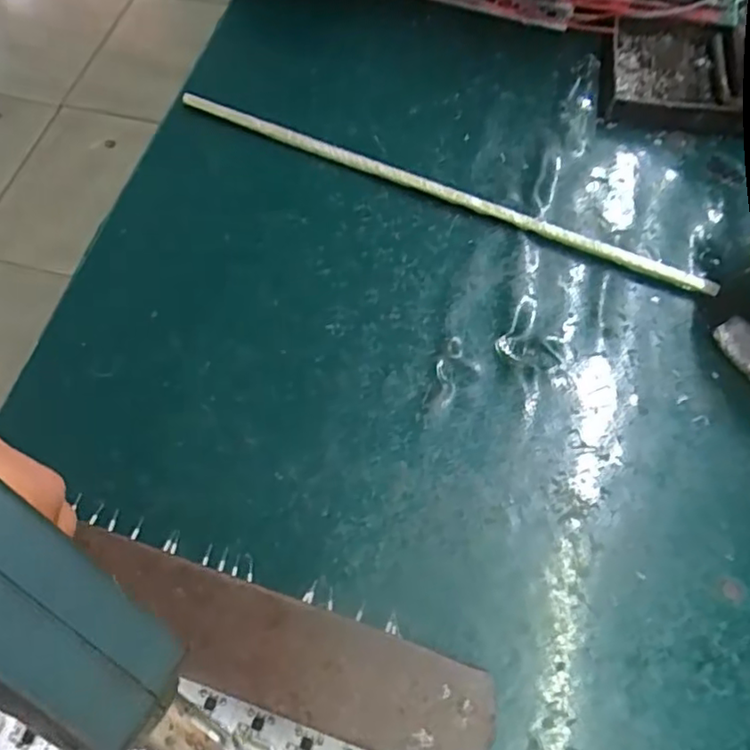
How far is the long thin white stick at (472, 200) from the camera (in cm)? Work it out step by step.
Endpoints: (180, 97), (716, 291)
Real size ≈ 27.5 cm
Apparent size = √((716 - 180)² + (291 - 97)²) = 570 px
Focal length ≈ 630 px
Depth = focal length · real size / apparent size = 630 · 27.5 / 570 = 30.4 cm
